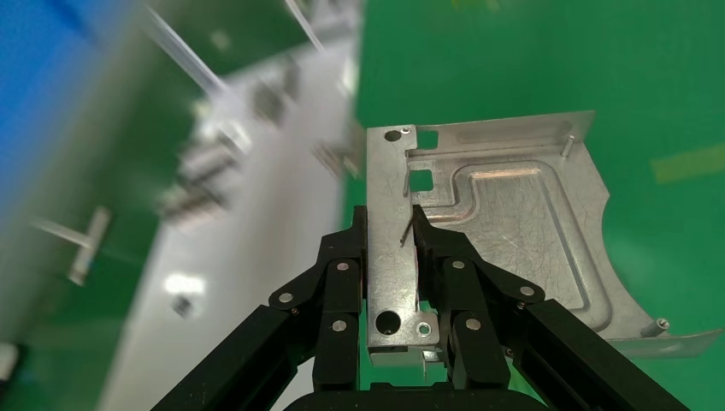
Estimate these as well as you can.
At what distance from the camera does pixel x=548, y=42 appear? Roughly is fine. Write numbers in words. Thirty-eight centimetres.
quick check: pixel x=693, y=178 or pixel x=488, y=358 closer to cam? Pixel x=488, y=358.
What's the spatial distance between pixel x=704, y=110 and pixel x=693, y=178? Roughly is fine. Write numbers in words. Six centimetres.
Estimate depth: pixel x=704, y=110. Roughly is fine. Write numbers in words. Twenty-nine centimetres.
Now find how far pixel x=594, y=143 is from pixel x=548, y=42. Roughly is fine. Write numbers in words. Thirteen centimetres.
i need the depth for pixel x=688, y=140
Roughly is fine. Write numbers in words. Twenty-nine centimetres.
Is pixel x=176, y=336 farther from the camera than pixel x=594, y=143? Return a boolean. True
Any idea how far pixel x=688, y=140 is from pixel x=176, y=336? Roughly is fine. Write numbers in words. Fifty-one centimetres.
